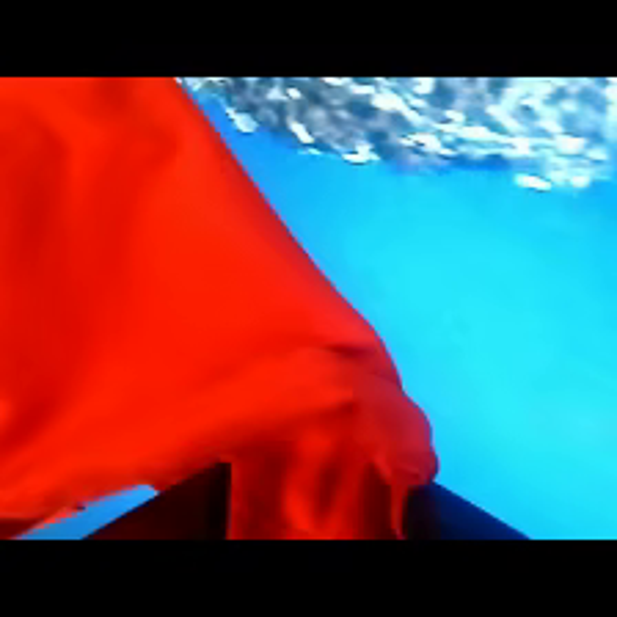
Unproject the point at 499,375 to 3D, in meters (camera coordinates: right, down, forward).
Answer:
(0.056, 0.008, 0.152)

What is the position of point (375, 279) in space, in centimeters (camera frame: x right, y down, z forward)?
(2.8, -1.7, 16.5)

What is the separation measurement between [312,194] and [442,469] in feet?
0.265

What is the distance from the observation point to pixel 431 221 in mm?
159

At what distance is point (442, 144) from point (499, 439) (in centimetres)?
7.4

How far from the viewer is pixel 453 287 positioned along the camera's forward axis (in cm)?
15.8

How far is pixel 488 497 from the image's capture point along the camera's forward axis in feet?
0.516

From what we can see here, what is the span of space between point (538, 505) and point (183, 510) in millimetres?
85

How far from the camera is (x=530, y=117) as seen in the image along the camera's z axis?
0.486 ft

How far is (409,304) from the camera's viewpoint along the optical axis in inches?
6.36

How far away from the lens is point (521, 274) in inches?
5.96

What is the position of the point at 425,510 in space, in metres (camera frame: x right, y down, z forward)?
(0.033, 0.035, 0.132)

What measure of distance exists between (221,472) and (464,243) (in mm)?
82

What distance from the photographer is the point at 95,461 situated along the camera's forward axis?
0.651 ft

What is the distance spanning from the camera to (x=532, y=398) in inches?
5.99

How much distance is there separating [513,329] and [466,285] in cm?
1.5

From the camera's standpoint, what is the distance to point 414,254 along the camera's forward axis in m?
0.159

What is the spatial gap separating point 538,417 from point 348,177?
3.04 inches
